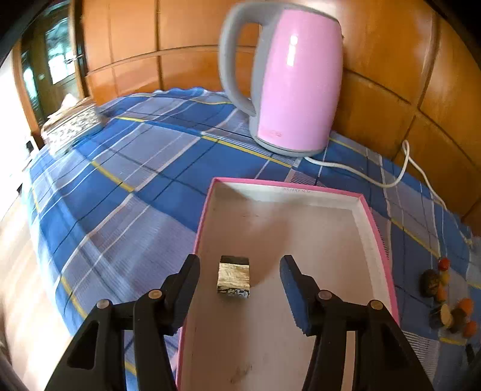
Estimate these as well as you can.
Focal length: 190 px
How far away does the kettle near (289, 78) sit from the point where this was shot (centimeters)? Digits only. 19.0
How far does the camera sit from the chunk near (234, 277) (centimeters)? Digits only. 13.0
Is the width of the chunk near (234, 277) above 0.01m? Yes
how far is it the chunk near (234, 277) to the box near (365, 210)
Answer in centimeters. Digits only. 17.1
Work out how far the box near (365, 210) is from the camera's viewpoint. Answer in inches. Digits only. 7.2
